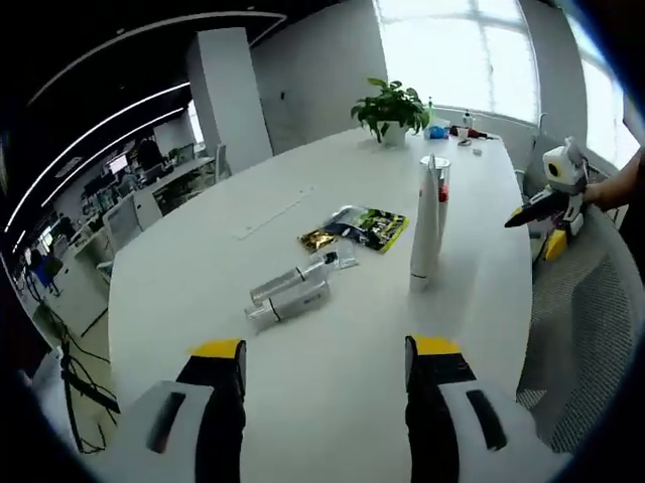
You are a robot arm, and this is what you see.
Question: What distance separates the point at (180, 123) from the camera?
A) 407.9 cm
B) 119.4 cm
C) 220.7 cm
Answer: A

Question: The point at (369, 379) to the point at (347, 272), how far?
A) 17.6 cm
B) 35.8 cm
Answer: A

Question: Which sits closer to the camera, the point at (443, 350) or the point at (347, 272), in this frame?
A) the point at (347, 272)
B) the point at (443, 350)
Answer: B

